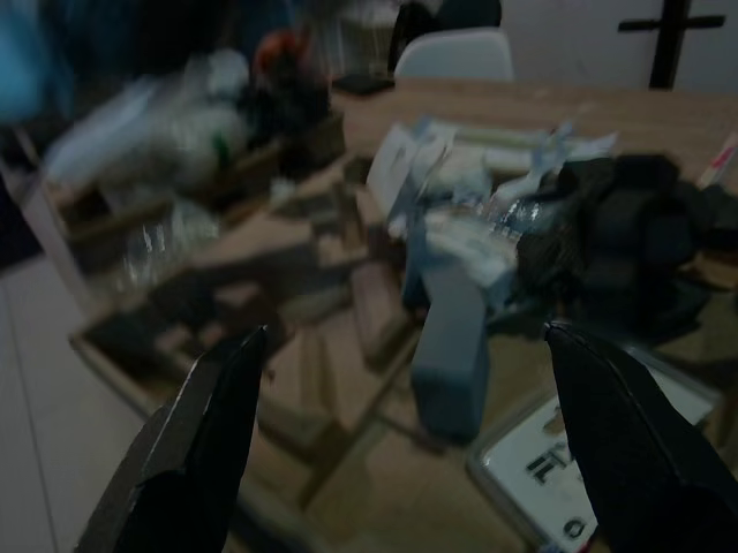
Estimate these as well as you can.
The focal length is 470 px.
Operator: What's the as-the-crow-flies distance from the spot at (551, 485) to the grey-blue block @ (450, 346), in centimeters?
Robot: About 6.7 centimeters, straight-line.
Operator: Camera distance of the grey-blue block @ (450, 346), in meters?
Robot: The grey-blue block @ (450, 346) sits about 0.208 meters away.
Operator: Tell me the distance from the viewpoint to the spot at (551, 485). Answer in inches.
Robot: Looks like 6.7 inches.
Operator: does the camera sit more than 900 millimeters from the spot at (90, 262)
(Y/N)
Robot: N
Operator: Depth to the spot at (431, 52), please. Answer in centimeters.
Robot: Roughly 87.0 centimeters.
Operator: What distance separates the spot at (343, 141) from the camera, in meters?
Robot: Approximately 0.573 meters.
